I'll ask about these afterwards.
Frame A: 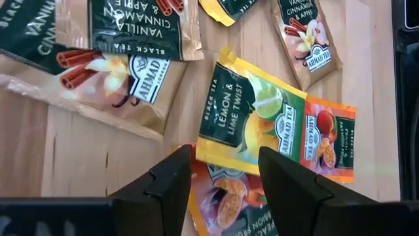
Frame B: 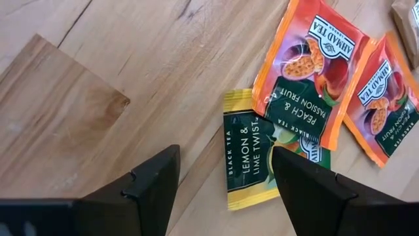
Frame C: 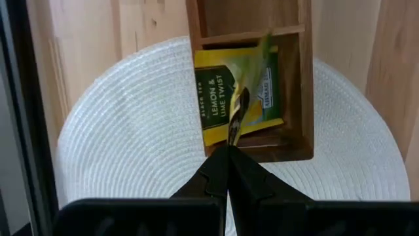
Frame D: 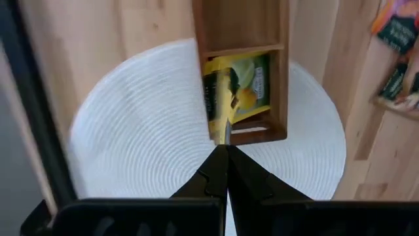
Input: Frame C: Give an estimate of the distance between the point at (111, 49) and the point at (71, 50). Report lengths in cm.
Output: 4.4 centimetres.
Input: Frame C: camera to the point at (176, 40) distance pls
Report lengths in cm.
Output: 19.2 centimetres.
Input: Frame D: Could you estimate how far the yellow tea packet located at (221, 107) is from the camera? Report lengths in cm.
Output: 19.0 centimetres.
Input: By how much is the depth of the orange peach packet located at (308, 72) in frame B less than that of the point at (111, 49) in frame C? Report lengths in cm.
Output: 9.0 centimetres.
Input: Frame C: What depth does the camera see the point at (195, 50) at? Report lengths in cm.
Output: 14.4 centimetres.
